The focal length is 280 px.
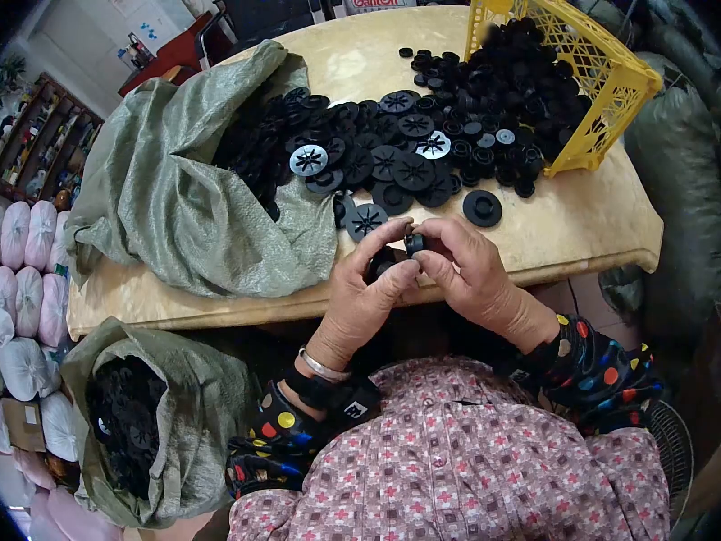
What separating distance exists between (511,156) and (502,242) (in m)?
0.124

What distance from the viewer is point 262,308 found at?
1.164ft

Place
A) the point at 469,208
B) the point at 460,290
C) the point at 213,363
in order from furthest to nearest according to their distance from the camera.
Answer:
the point at 213,363, the point at 469,208, the point at 460,290

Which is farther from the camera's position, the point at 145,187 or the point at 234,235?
the point at 145,187

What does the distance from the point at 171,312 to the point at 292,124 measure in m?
0.370

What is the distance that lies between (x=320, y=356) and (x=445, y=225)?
170 millimetres

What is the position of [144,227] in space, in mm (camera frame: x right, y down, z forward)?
(-388, -80, 382)

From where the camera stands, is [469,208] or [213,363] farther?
[213,363]

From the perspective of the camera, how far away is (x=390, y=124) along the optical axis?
34.8cm

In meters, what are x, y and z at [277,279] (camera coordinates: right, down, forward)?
(-0.102, 0.011, 0.333)

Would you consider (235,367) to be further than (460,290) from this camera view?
Yes

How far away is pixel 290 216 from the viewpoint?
1.225 feet

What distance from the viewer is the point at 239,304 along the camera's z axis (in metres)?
0.359

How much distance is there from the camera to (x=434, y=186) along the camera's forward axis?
328mm

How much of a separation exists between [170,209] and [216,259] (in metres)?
0.186

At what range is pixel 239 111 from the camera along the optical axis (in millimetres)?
458

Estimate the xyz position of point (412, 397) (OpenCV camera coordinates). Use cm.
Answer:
(6.1, 14.9, 30.0)

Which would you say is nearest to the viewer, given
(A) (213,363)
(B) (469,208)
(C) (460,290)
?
(C) (460,290)

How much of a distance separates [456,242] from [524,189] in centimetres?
18.9

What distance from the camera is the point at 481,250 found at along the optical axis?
21.4 centimetres

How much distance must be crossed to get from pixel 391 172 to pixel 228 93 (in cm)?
31.0

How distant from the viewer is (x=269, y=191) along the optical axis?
0.388 meters

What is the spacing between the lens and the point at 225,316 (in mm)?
367
